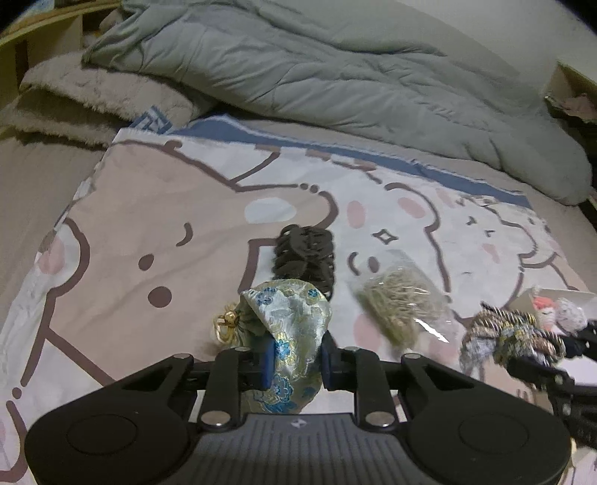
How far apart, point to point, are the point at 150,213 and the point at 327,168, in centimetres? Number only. 26.2
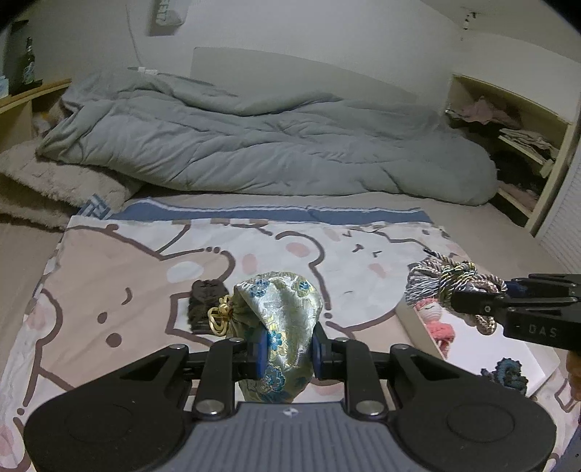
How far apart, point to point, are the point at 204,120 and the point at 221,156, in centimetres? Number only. 17.9
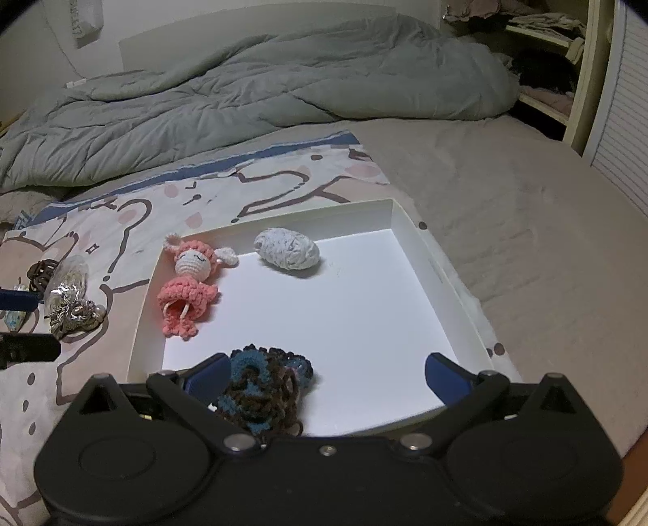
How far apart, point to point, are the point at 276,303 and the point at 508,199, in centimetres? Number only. 46.6
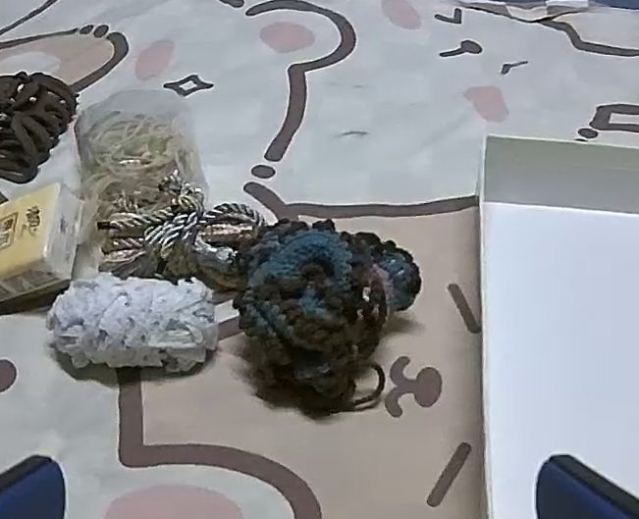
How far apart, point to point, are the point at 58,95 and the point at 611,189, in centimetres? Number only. 38.3
